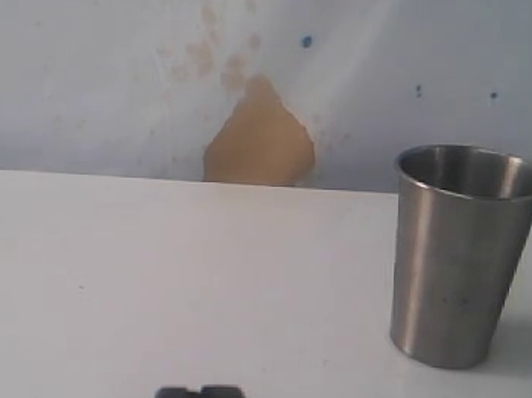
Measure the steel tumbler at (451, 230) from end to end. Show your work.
Real size ≈ 14.4 cm
Opposite edges: (404, 355), (483, 149)
Size in the image = √((483 − 404)² + (355 − 149)²) = 221 px
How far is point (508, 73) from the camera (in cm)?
73.7
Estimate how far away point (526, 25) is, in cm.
71.4
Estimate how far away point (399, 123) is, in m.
0.771
